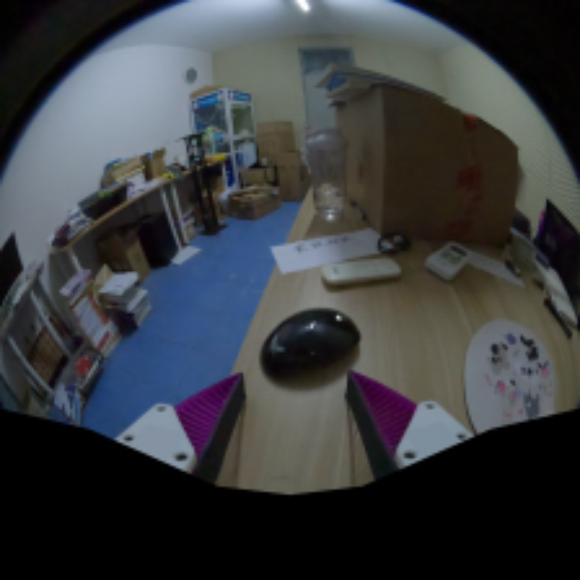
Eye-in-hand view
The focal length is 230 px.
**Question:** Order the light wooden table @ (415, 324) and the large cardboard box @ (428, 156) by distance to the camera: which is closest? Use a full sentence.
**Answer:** Of the light wooden table @ (415, 324) and the large cardboard box @ (428, 156), the one in front from the camera's view is the light wooden table.

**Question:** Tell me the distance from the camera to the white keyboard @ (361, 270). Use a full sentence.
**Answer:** The white keyboard @ (361, 270) has a depth from the camera of 32.0cm.

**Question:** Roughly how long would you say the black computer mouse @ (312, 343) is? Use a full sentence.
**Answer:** Physically, the black computer mouse @ (312, 343) is about 9.3cm in length.

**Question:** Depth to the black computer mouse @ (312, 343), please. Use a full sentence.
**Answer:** The z-distance from the camera to the black computer mouse @ (312, 343) is 20.9cm.

